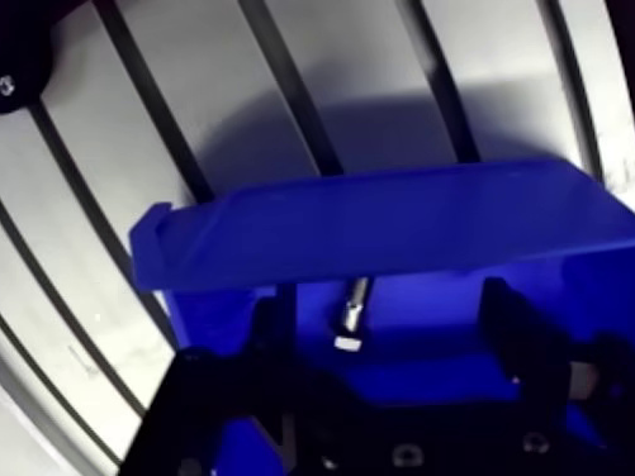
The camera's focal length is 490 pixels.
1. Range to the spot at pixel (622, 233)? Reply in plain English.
In camera coordinates, the spot at pixel (622, 233) has a depth of 11.1 cm.
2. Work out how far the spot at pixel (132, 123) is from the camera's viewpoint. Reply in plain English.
Measured from the camera, the spot at pixel (132, 123) is 17.6 cm away.
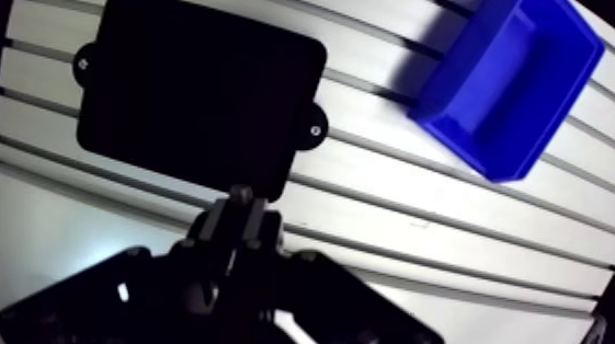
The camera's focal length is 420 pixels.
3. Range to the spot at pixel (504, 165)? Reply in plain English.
In camera coordinates, the spot at pixel (504, 165) has a depth of 35.0 cm.
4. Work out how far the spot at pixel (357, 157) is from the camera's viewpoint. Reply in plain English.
Measured from the camera, the spot at pixel (357, 157) is 38.7 cm away.
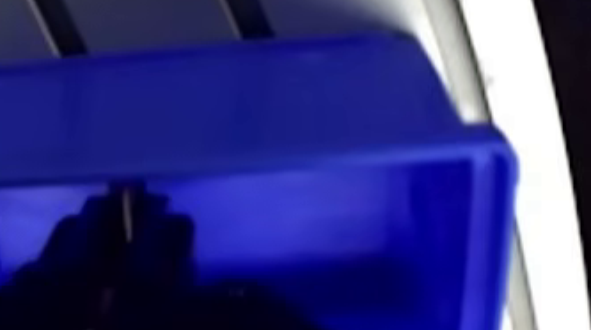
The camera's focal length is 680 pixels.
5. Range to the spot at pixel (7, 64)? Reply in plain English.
In camera coordinates, the spot at pixel (7, 64) has a depth of 18.3 cm.
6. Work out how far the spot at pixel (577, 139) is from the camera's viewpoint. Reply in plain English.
Measured from the camera, the spot at pixel (577, 139) is 120.5 cm away.
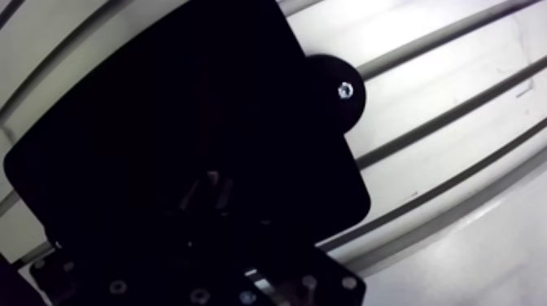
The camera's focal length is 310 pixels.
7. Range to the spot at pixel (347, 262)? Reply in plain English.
In camera coordinates, the spot at pixel (347, 262) has a depth of 22.0 cm.
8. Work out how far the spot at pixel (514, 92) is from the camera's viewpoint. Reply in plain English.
Measured from the camera, the spot at pixel (514, 92) is 16.6 cm away.
